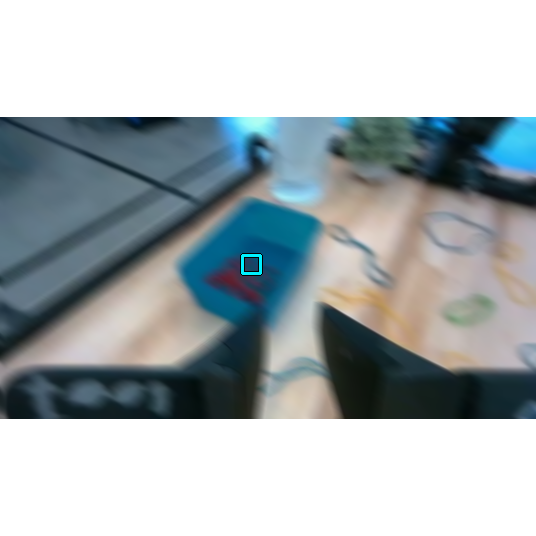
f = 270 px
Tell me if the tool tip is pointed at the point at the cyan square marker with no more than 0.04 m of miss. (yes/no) No.
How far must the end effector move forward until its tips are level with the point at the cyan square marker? 0.300 m.
